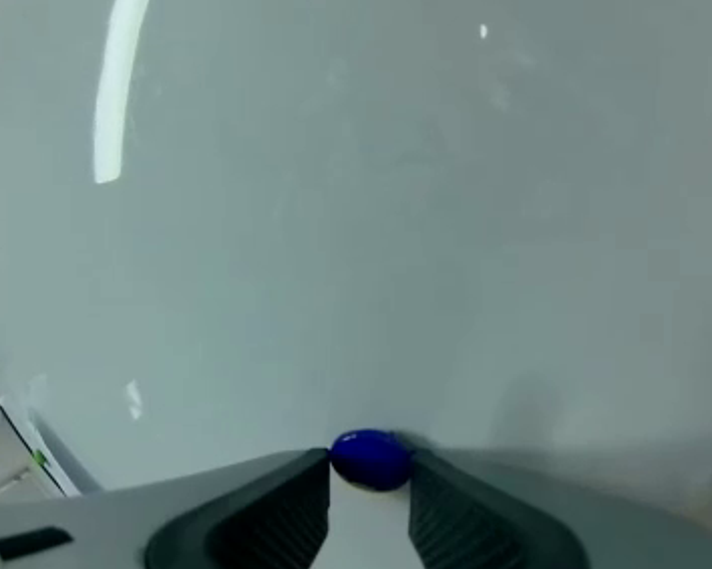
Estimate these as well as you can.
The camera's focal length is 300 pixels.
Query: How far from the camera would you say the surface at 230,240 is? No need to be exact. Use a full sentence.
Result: The distance from the camera to the surface at 230,240 is 10 cm.
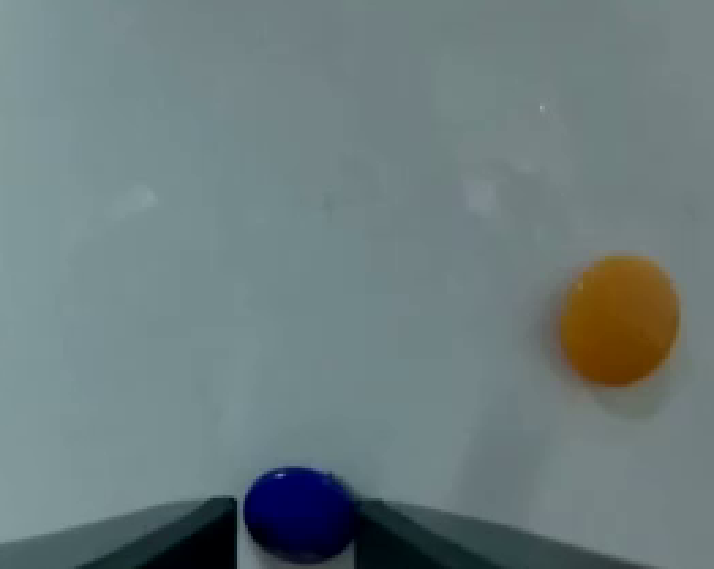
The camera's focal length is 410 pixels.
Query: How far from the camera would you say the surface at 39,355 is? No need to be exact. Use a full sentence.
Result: The distance from the camera to the surface at 39,355 is 11 cm.
